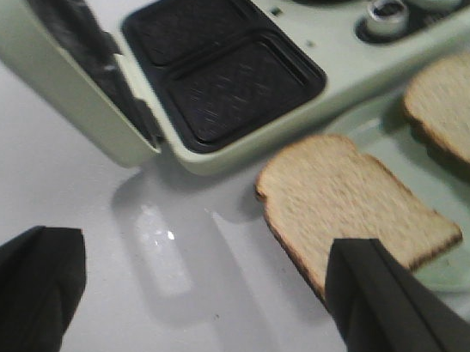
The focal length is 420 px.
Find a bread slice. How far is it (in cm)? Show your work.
Position in the image: (325, 192)
Edges: (288, 253), (395, 177)
Size in the image = sqrt((395 - 288)**2 + (253 - 177)**2) = 131 px
Actual size ~ 10.6 cm
Depth = focal length * actual size / size in the image = 420 * 10.6 / 131 = 34.0 cm
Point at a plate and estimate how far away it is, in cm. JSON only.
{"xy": [375, 124], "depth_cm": 38.7}
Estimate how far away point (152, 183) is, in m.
0.427
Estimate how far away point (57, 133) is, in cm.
50.5
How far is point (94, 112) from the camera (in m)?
0.263
